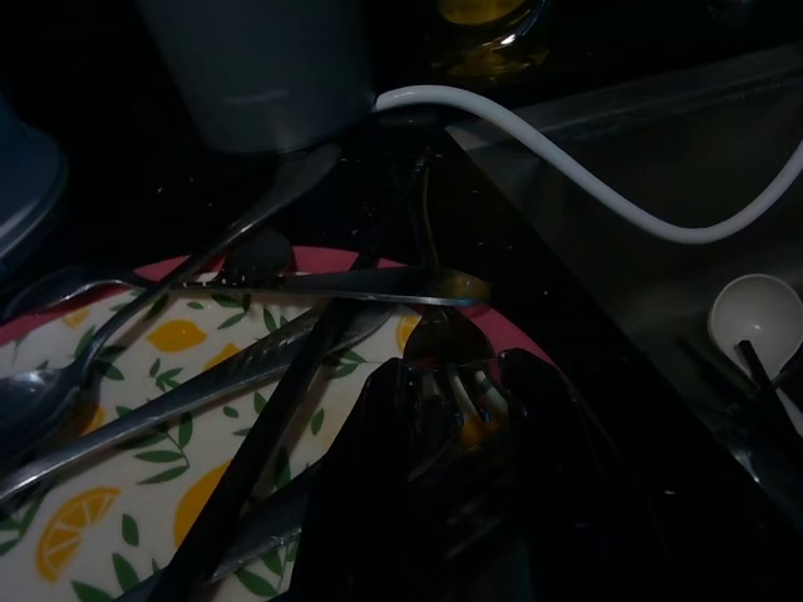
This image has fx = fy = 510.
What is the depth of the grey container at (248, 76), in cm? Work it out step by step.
Physical span: about 10.2 cm
Endpoints: (172, 76), (369, 76)
Span in pixels = 369 - 172 = 197 px
Depth = focal length * physical span / span in pixels = 510 * 10.2 / 197 = 26.4 cm
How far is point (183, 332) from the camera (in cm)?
15.5
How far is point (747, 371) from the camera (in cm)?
39.9
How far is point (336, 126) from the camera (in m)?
0.28
